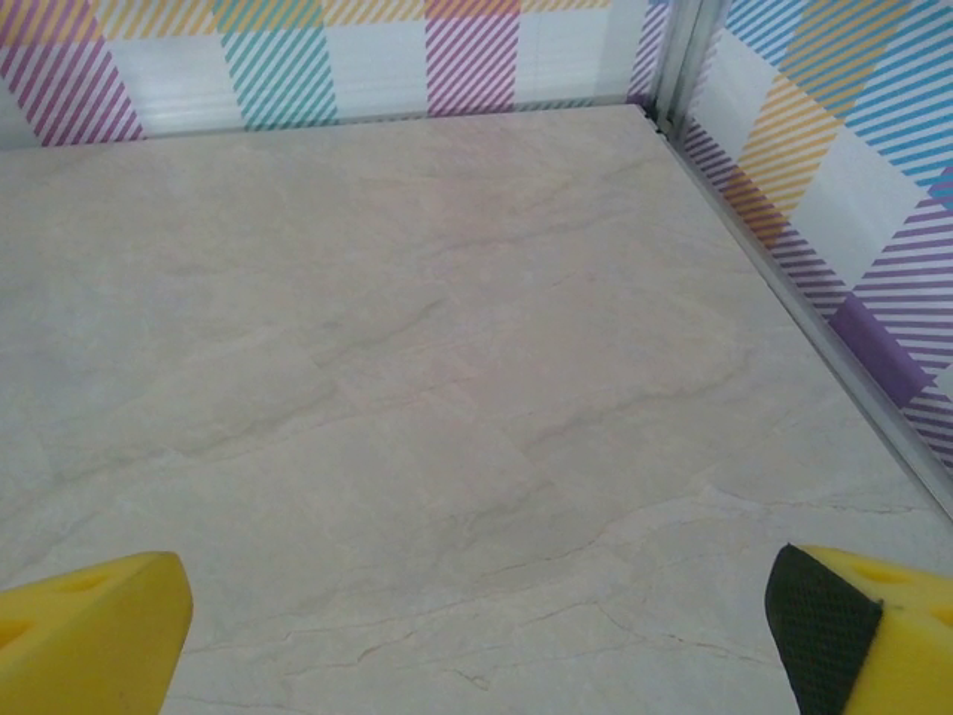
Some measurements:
Could you work out how far sideways the hand needs to shift to line up with the wall rail at (810,326)? A rough figure will do. Tell me briefly.
Maybe 245 mm to the right.
How far forward along the approach axis does the wall rail at (810,326) sit relative to the gripper's fingertips? A rough figure will do. Tell me briefly.
Around 323 mm to go.
